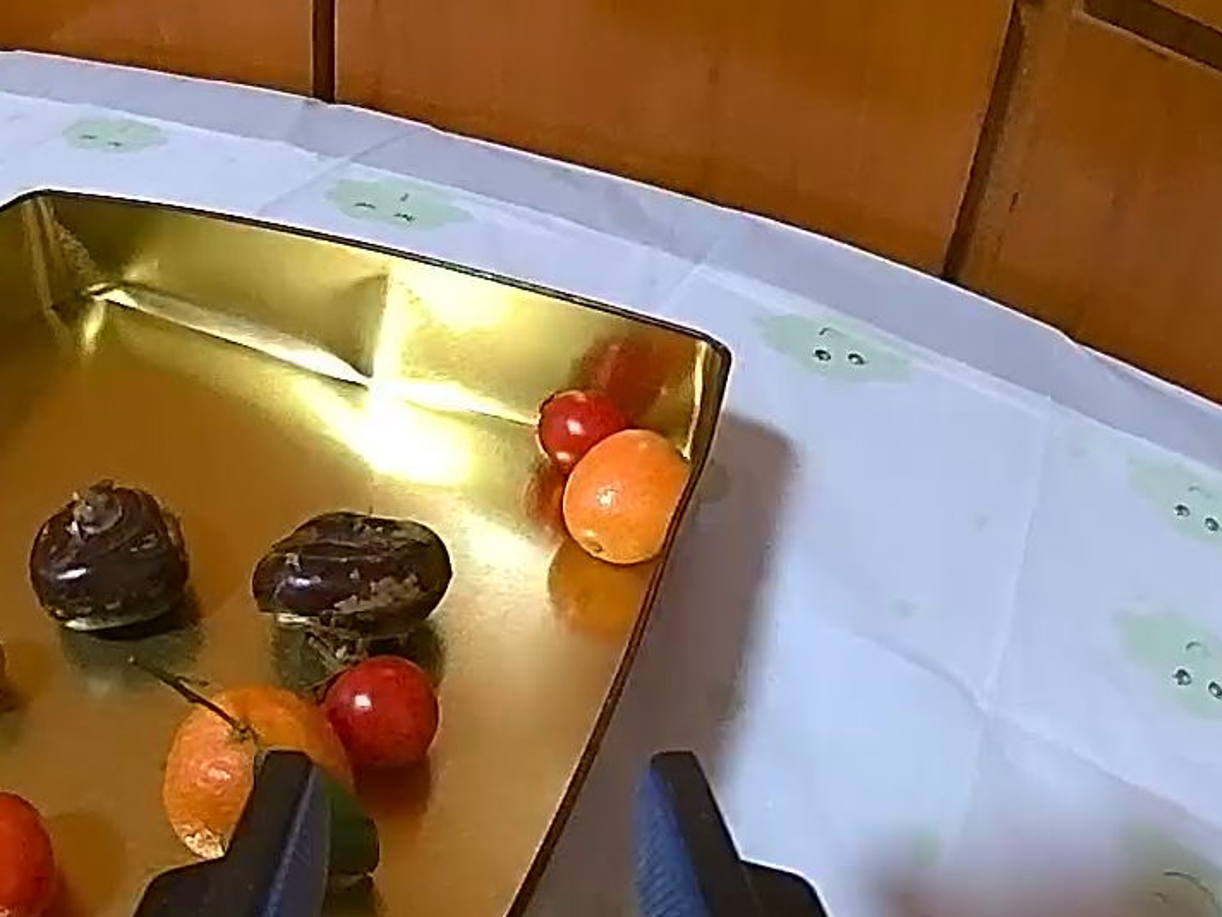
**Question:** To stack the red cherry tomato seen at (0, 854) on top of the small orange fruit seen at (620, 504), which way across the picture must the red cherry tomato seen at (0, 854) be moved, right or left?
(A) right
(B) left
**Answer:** A

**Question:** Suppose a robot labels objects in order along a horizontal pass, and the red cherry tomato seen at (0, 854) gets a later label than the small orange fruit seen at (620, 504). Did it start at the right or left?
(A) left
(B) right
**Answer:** B

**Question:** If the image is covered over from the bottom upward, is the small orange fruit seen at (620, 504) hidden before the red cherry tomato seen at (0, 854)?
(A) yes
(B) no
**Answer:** B

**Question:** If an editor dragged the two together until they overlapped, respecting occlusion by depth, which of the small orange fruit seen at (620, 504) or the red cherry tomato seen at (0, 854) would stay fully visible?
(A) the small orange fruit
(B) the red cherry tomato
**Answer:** B

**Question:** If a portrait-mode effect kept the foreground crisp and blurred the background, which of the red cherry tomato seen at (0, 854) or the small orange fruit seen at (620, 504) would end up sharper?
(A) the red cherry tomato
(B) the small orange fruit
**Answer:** A

